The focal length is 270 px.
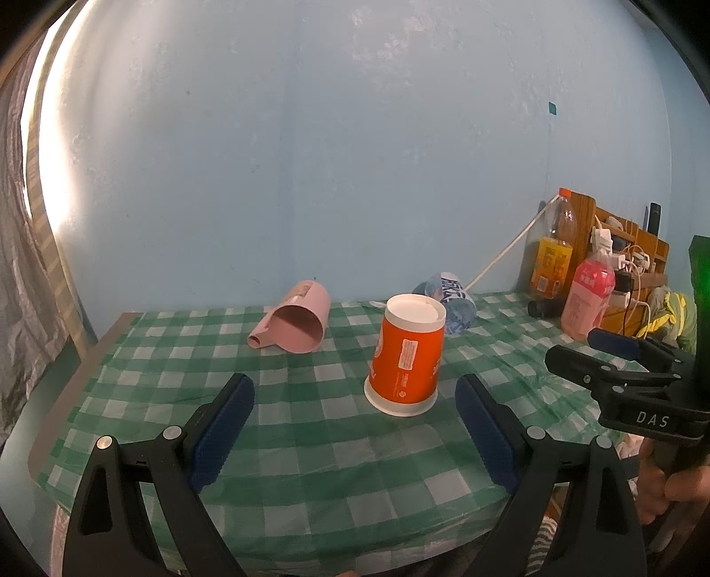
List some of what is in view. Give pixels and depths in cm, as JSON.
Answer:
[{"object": "green checked tablecloth", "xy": [311, 426], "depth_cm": 25.2}, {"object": "orange paper cup", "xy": [406, 355], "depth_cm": 24.8}, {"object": "pink mug", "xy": [295, 324], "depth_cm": 39.0}]

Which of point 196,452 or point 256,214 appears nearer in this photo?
point 196,452

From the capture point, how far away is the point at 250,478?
18.9 cm

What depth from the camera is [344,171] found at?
0.410 meters

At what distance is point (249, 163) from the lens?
372 millimetres

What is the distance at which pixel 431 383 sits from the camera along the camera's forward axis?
0.266 metres

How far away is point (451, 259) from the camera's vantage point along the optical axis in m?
0.519

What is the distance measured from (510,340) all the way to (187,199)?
0.589m

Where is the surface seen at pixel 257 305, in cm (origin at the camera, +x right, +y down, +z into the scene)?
(-17.6, 1.2, 47.6)

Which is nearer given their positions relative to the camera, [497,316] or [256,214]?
[256,214]

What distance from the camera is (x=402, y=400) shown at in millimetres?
266

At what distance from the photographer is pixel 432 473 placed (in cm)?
20.4

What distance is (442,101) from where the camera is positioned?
1.236ft

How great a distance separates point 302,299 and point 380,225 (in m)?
0.206

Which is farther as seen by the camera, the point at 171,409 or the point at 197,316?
the point at 197,316

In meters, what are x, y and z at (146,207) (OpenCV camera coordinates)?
(-0.363, -0.160, 0.355)

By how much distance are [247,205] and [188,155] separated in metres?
0.142

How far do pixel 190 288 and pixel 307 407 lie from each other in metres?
0.325
